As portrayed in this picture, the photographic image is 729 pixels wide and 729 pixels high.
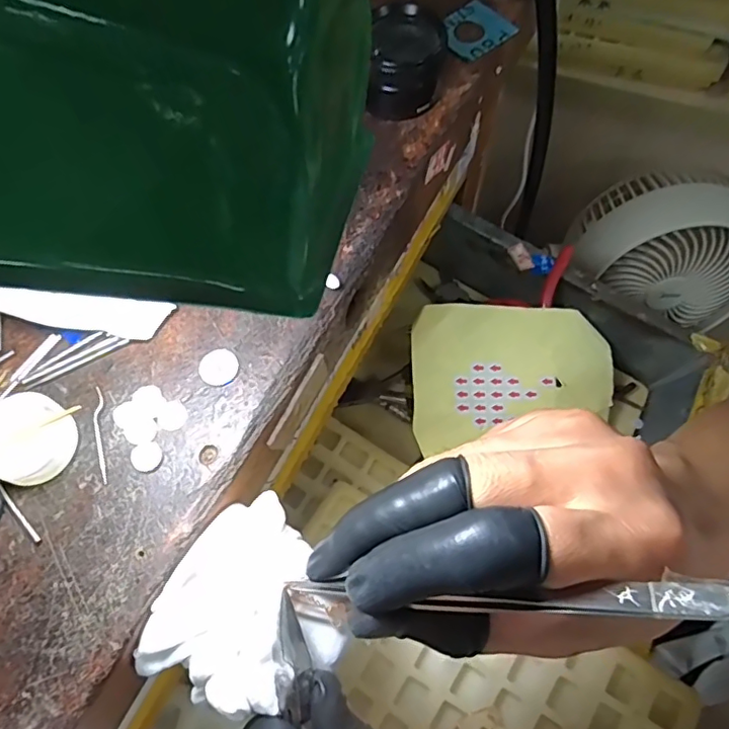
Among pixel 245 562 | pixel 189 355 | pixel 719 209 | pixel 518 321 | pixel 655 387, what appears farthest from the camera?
pixel 719 209

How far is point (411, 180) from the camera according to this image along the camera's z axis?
26.8 centimetres

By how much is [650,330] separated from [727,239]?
0.222 metres

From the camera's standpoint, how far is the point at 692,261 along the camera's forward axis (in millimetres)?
620

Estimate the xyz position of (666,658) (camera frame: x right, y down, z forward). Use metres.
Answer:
(0.240, 0.235, 0.444)

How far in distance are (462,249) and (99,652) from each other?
0.400 m

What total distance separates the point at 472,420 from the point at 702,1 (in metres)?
0.464

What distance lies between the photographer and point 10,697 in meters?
0.175

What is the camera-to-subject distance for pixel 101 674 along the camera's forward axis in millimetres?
178

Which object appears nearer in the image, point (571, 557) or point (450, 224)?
point (571, 557)

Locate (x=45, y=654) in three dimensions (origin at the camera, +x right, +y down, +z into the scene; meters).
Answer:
(-0.105, 0.096, 0.181)

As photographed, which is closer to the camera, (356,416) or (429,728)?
(429,728)

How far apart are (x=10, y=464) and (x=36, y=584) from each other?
44 mm

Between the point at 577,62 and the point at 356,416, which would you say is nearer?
the point at 356,416

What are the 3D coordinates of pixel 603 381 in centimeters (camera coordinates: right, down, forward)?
(19.3, 1.5, 46.6)

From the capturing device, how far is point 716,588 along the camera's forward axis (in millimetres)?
132

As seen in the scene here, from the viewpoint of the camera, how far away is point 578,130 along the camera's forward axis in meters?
0.703

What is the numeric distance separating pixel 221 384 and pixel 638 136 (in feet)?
2.123

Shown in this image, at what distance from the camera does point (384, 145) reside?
0.276m

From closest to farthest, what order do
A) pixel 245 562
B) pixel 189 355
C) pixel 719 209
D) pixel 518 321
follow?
1. pixel 245 562
2. pixel 189 355
3. pixel 518 321
4. pixel 719 209

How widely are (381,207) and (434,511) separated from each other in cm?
14.9

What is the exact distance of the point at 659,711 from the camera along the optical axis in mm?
323

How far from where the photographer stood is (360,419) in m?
0.449
